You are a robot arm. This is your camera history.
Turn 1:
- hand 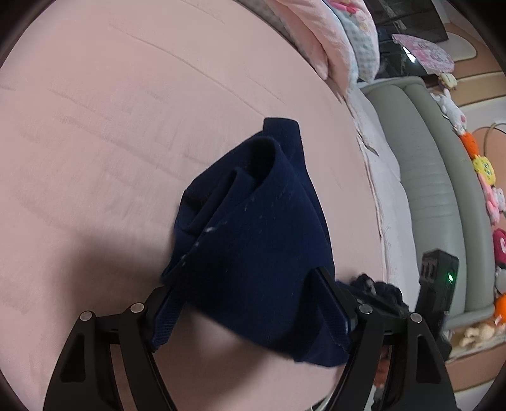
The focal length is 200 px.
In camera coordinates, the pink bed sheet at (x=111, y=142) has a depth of 3.5 inches.
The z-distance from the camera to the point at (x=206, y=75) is 6.1 inches.
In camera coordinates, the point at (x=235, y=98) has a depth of 6.9 inches.
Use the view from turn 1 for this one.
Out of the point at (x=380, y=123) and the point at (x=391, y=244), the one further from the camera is the point at (x=380, y=123).
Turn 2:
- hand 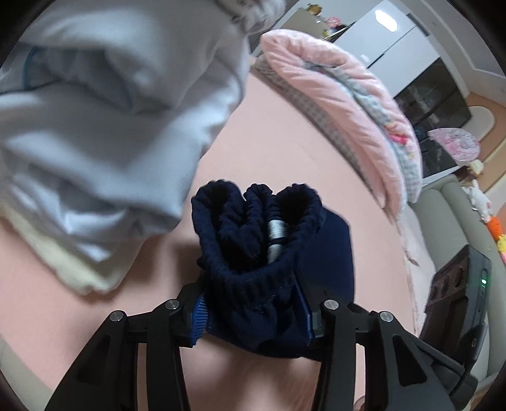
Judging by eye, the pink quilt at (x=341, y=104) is 21.4 inches from the camera.
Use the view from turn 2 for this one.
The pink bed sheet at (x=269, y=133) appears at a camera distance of 15.4 inches.
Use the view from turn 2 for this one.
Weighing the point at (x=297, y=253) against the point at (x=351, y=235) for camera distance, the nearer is the point at (x=297, y=253).
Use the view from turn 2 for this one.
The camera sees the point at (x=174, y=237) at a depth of 6.4 inches.
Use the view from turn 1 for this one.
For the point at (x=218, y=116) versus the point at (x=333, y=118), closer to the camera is the point at (x=218, y=116).
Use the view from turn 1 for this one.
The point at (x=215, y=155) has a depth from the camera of 5.6 inches.
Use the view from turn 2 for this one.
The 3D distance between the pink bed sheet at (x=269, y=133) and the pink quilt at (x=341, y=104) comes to 15.1 inches.
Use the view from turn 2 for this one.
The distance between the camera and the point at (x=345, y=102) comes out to 21.3 inches.
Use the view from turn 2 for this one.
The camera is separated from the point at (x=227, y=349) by 5.2 inches.
